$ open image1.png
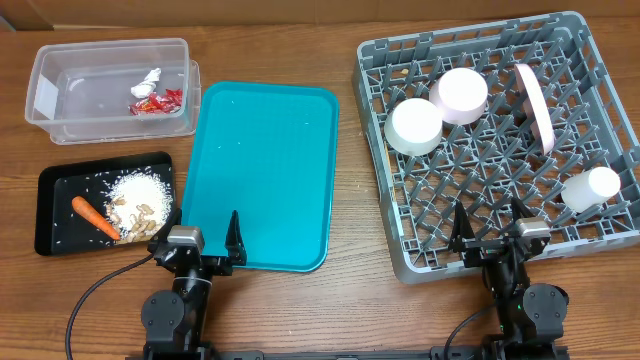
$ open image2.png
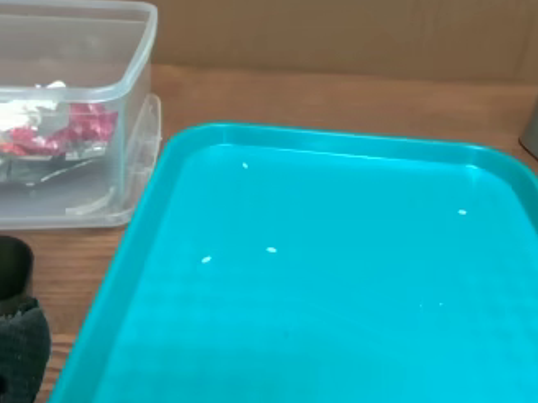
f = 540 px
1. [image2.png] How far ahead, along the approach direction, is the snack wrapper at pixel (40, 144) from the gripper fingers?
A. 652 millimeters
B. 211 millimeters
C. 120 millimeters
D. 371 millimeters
B. 211 millimeters
